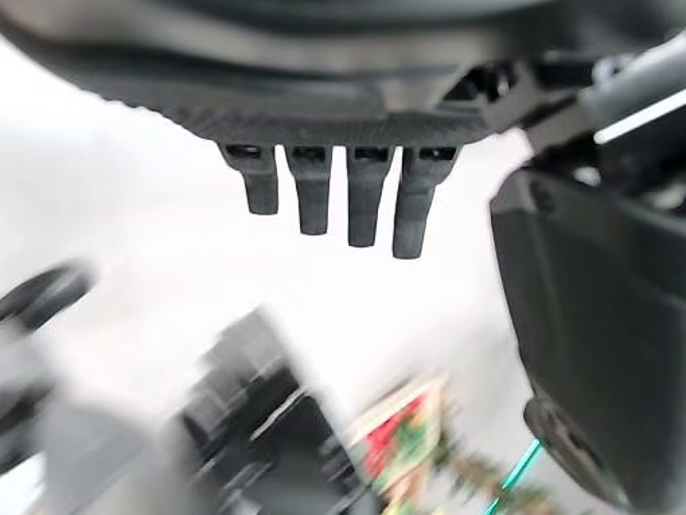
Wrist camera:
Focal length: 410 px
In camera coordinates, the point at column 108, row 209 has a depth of 636 mm.
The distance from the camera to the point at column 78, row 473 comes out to 245 mm.
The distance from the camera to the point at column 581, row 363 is 71 mm.
